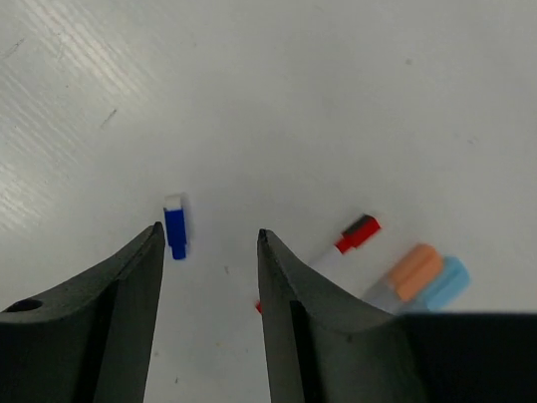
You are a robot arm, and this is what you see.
### What left-right shift would put the TCP in line with the blue cap @ 452,281, in cm? Number only. Positive means right.
17.9

### The blue cap @ 452,281: still ahead of the fingertips after they advance 3 cm in the direction they face? Return a boolean.
true

